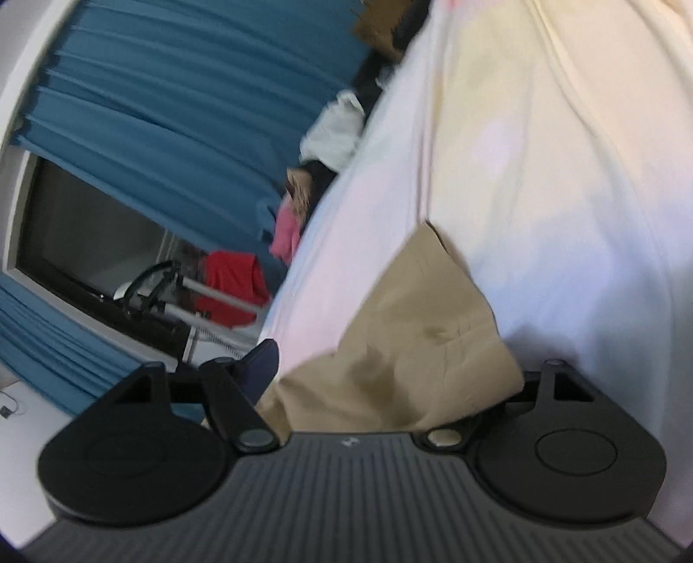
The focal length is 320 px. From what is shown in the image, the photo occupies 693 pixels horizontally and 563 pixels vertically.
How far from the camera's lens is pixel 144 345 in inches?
61.85

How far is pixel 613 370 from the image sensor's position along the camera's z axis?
0.072 metres

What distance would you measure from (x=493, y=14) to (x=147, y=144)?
4.921ft

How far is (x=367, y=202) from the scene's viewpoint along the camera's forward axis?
0.977ft

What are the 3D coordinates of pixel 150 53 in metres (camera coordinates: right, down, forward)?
(-0.975, -1.041, 1.055)

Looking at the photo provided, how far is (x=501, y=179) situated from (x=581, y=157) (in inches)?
1.94

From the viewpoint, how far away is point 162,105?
3.830 feet

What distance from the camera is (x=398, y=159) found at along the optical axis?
0.276 m

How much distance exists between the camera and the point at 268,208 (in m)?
1.365

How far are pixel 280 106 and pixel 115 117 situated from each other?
32.98 inches

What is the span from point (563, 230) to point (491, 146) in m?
0.081

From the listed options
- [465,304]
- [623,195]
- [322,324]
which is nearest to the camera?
[623,195]

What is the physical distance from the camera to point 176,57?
1099mm

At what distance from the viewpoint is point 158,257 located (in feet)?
5.018

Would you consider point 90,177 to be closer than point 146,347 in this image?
Yes

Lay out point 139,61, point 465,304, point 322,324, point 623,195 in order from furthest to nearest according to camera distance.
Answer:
point 139,61 → point 322,324 → point 465,304 → point 623,195

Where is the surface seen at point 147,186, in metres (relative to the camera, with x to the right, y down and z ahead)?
(-0.956, -0.385, 1.241)

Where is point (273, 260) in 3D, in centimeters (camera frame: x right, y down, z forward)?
(-33.4, -3.7, 132.4)

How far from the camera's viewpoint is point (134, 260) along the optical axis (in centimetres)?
151.0

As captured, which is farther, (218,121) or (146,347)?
(146,347)

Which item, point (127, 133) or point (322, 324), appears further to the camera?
point (127, 133)

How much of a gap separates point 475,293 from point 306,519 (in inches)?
4.55

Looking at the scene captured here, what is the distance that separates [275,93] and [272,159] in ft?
1.021
